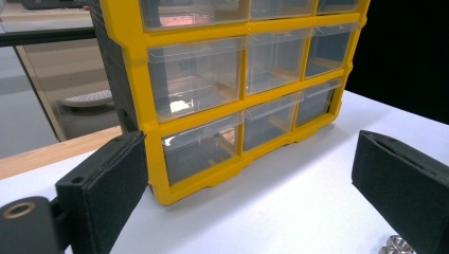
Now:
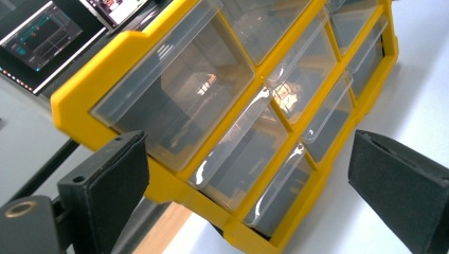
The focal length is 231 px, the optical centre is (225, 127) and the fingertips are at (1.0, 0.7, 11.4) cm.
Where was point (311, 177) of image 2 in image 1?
[232, 159]
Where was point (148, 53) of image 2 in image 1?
out of view
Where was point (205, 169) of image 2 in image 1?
[167, 52]
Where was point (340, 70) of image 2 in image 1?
[298, 86]
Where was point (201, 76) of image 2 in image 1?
out of view
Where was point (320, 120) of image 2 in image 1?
[266, 109]
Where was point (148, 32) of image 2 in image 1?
out of view
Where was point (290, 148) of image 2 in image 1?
[234, 110]
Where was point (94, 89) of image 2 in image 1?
out of view
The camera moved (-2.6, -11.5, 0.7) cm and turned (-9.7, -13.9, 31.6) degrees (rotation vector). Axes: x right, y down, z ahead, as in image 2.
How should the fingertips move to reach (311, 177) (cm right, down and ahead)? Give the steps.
In image 1: (232, 159)
Lens distortion: small
Without the rotation = (232, 159) rotated by (9.7, 13.9, -31.6) degrees = (292, 98)
Shift in y = 98 − 177 = -79 px
Pixels from centre = 98 − 127 = -29 px
Depth = (focal length × move down − pixels from centre × move ahead) ÷ shift = (231 × (-11.5) − (-29) × 0.7) ÷ (-79) = (-2656.5 − (-20.3)) ÷ (-79) = -2636.2 ÷ (-79) = 33.4 cm
Right of the camera ≈ 12.6 cm
Down from the camera ≈ 7.3 cm
From the fingertips = (right, down, depth) − fingertips = (12.6, 7.3, 33.4) − (1.0, 0.7, 11.4) = (11.6, 6.6, 22.0) cm
Would closing now pinch that exact spot? no
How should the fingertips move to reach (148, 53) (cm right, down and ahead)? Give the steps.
In image 1: out of view, so can't triangulate
Depth ≈ 14.8 cm
Right of the camera = (x − centre x) × depth ÷ focal length = (148 − 225) × 14.8 ÷ 231 = -4.9 cm
Down from the camera = (y − centre y) × depth ÷ focal length = (53 − 127) × 14.8 ÷ 231 = -4.7 cm
From the fingertips = (right, down, depth) − fingertips = (-4.9, -4.7, 14.8) − (1.0, 0.7, 11.4) = (-5.9, -5.4, 3.4) cm
Would closing now pinch that exact spot? no
